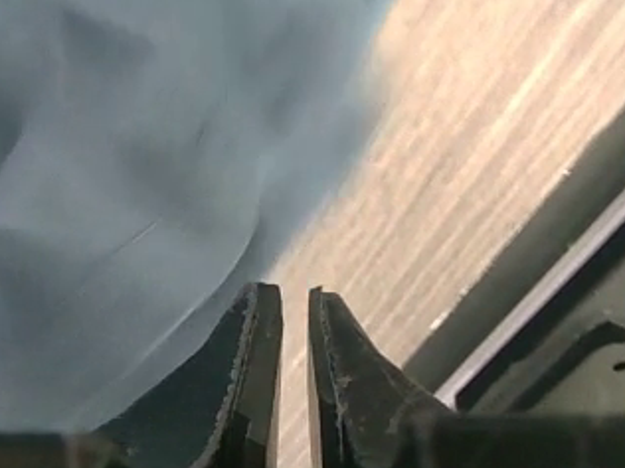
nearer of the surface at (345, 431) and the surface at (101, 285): The surface at (345, 431)
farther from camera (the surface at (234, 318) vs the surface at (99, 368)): The surface at (99, 368)
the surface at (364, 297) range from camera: 0.25 m
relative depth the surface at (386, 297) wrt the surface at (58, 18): 0.08 m
